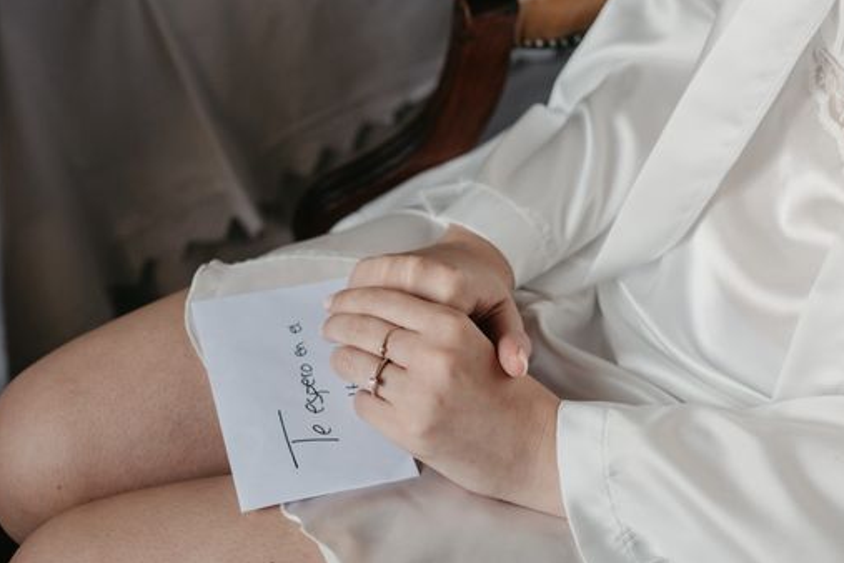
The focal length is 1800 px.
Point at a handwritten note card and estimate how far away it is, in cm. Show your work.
Location: (287, 400)
Opposite edges: (233, 297), (335, 490)
Size in pixels = √((335 − 233)² + (490 − 297)²) = 218 px
Physical size ≈ 11.5 cm
Distance = focal length × physical size ÷ size in pixels = 1800 × 11.5 ÷ 218 = 95.0 cm
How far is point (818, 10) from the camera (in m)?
0.907
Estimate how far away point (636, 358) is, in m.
1.010
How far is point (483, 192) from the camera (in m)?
1.042
